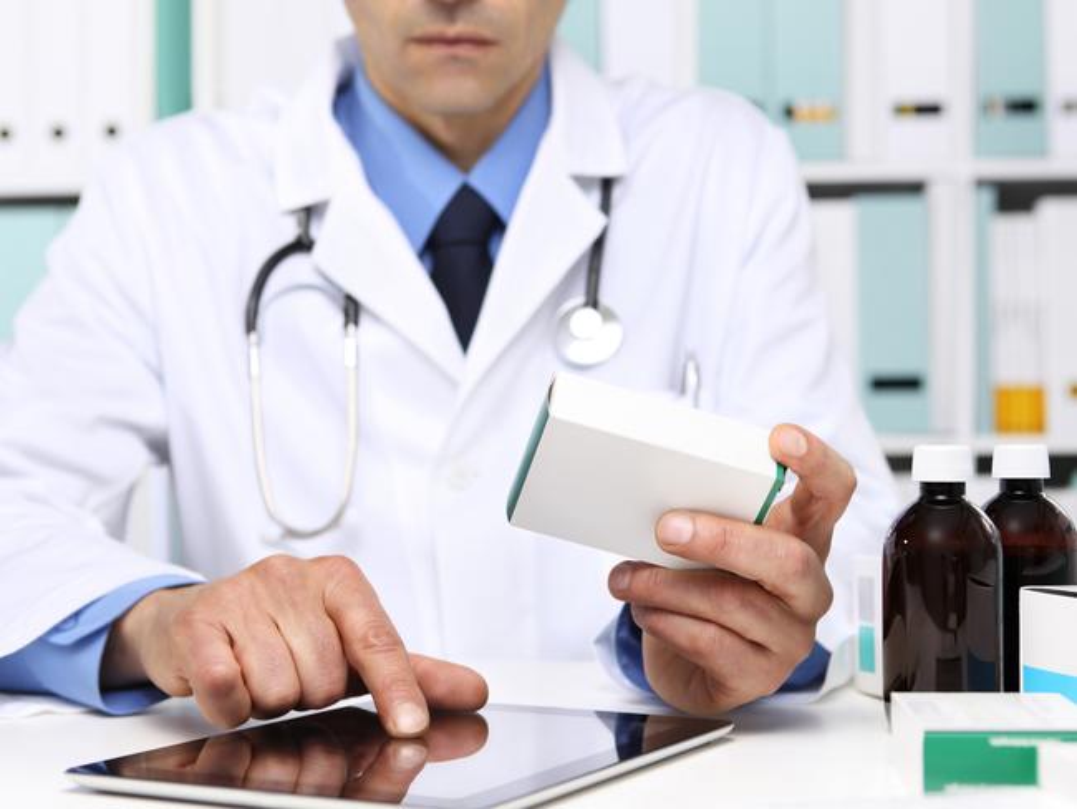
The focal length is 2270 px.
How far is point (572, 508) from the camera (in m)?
1.254
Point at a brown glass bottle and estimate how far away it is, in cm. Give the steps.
Pixel: (940, 597)
Edge pixels: (933, 448), (940, 690)
Apparent size = √((940 − 933)² + (690 − 448)²) = 242 px
Actual size ≈ 13.7 cm
Distance = focal length × actual size / apparent size = 2270 × 13.7 / 242 = 128.5 cm
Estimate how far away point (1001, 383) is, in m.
2.428
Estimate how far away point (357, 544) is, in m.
1.738
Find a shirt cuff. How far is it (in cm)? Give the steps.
Pixel: (638, 677)
Edge pixels: (613, 647), (825, 675)
Apparent size = √((825 − 613)² + (675 − 647)²) = 214 px
Actual size ≈ 13.6 cm
Distance = focal length × actual size / apparent size = 2270 × 13.6 / 214 = 144.3 cm
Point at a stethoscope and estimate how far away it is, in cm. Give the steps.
Pixel: (572, 343)
Edge pixels: (251, 406), (598, 294)
Apparent size = √((598 − 251)² + (406 − 294)²) = 365 px
Actual size ≈ 28.2 cm
Distance = focal length × actual size / apparent size = 2270 × 28.2 / 365 = 175.4 cm
